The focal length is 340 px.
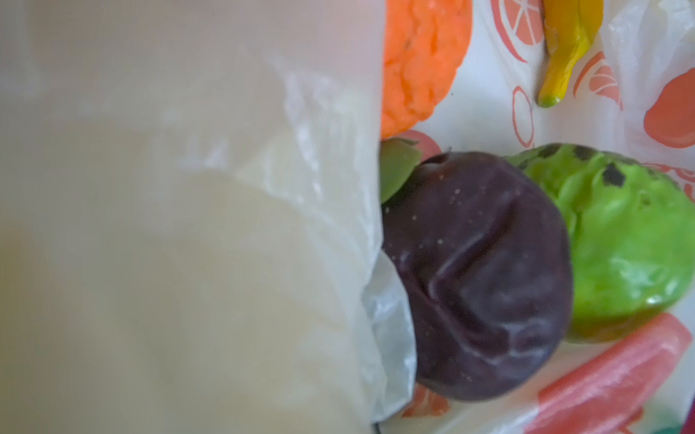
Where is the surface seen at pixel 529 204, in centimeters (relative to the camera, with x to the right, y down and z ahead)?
(4.6, -0.3, 8.7)

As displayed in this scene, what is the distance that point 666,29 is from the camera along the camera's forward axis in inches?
6.78

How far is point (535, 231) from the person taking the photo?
8.5cm

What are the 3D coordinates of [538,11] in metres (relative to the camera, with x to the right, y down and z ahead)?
(0.118, -0.119, 0.205)

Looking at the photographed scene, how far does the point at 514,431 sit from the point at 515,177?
62 mm

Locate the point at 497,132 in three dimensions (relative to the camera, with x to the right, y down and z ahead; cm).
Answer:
(7.4, -4.0, 16.7)

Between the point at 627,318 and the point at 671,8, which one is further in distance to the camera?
the point at 671,8

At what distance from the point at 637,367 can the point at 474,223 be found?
6.6cm

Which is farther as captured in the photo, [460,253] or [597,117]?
[597,117]

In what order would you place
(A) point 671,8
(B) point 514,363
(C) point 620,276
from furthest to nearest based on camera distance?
(A) point 671,8, (C) point 620,276, (B) point 514,363

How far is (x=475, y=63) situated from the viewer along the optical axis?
160 mm

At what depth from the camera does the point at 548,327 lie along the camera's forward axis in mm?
83

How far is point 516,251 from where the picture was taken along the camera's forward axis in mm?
83

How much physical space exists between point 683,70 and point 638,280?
0.146 meters

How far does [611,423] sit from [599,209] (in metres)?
0.056

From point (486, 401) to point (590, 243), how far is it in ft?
0.178

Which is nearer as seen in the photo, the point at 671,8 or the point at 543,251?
the point at 543,251

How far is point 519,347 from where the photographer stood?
0.081 m

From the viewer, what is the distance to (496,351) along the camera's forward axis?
0.263ft

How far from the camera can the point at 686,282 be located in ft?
0.355

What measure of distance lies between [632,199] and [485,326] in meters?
0.066

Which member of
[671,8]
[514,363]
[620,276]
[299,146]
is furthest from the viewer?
[671,8]

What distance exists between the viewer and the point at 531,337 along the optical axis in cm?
8.2
